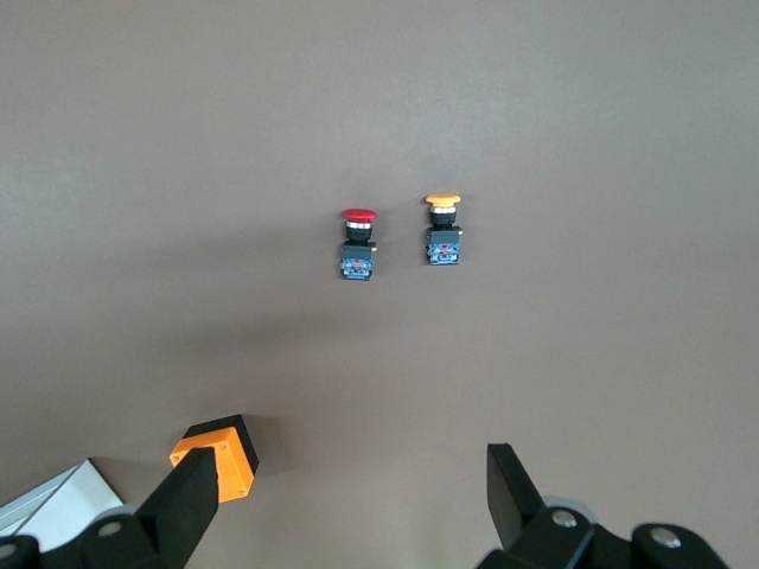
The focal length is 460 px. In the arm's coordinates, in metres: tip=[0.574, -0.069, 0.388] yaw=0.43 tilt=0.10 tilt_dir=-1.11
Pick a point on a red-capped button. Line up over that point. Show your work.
Red-capped button: pixel (359, 216)
Going straight down, the gripper lands at: (368, 269)
Offset right in the picture ≈ -0.008 m
Offset up in the picture ≈ 0.060 m
Picture right, in the arm's axes = (cos(yaw), sin(yaw)) = (cos(0.43), sin(0.43)) = (0.909, 0.417)
Picture up, in the arm's axes = (-sin(yaw), cos(yaw)) = (-0.417, 0.909)
Move = offset right × picture right + offset up × picture up = -0.008 × (0.909, 0.417) + 0.060 × (-0.417, 0.909) = (-0.032, 0.051) m
Goal = tip + move = (0.574, -0.069) + (-0.032, 0.051) = (0.542, -0.018) m
Distance to move = √((-0.032)² + 0.051²) = 0.060 m
Lined up to begin with (within 0.02 m)? 0.060 ≥ 0.02, so no
